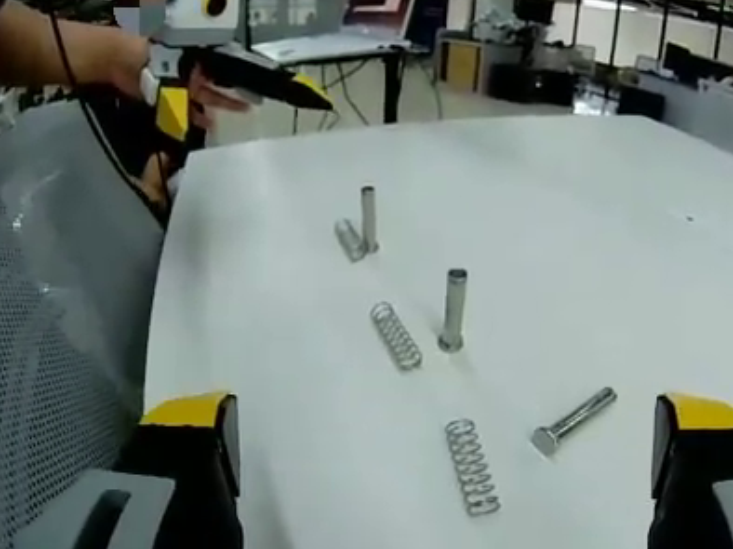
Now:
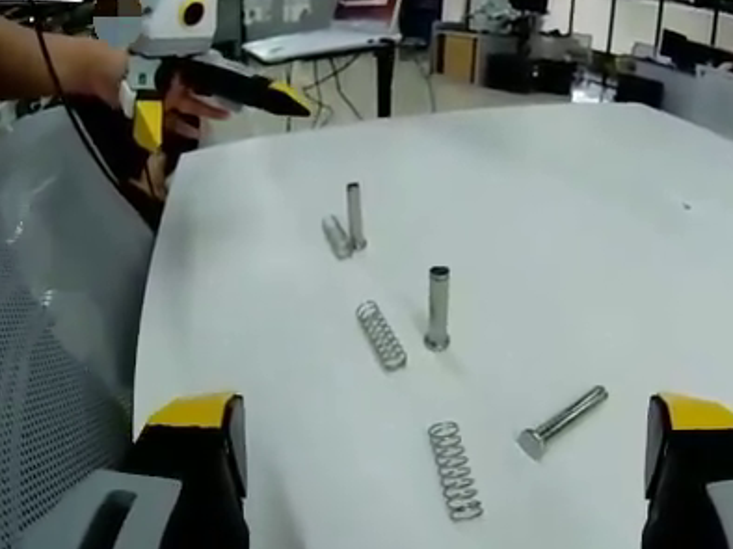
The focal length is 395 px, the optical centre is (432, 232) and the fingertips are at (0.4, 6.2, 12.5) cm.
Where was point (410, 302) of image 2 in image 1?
[424, 304]
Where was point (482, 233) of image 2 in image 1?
[491, 240]
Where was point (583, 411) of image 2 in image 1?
[594, 411]
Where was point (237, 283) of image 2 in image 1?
[250, 283]
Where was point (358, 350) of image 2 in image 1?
[372, 350]
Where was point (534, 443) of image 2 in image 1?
[548, 441]
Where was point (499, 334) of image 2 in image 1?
[511, 336]
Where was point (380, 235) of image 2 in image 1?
[391, 239]
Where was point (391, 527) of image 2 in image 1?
[408, 523]
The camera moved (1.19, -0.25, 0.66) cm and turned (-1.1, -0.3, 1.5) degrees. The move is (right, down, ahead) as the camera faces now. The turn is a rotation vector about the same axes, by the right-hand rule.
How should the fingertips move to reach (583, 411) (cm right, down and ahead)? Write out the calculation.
Same point in image 1: (594, 411)
Lens distortion: too large to triangulate
Depth by eye: about 19.3 cm
Right of the camera: about 8.5 cm
Down from the camera: about 10.0 cm
From the fingertips = (right, down, depth) - fingertips = (8.5, 10.0, 19.3) - (0.4, 6.2, 12.5) = (8.1, 3.8, 6.8) cm
Would closing now pinch that exact spot? no
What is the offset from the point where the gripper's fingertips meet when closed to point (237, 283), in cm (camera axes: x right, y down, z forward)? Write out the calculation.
Same point in image 1: (250, 283)
Lens distortion: too large to triangulate
Depth by eye: about 29.2 cm
Right of the camera: about -15.9 cm
Down from the camera: about 4.2 cm
From the fingertips = (right, down, depth) - fingertips = (-15.9, 4.2, 29.2) - (0.4, 6.2, 12.5) = (-16.3, -2.0, 16.7) cm
Would closing now pinch that exact spot? no
